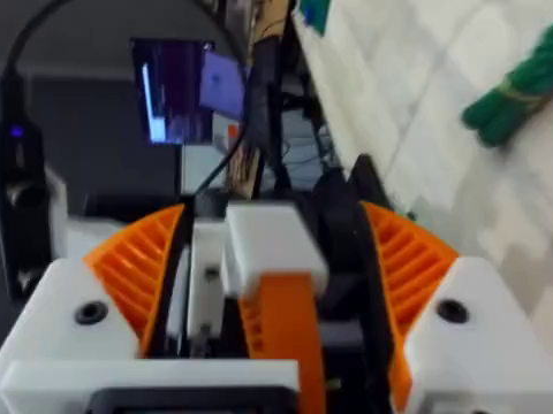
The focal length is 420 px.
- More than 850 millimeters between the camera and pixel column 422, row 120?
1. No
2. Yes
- 1
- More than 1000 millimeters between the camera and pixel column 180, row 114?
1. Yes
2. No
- 1
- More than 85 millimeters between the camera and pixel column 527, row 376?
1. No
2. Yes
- 2
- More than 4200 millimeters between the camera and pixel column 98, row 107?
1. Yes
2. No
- 2
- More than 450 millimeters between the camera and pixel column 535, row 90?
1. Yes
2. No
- 2
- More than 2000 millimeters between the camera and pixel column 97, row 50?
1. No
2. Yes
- 2
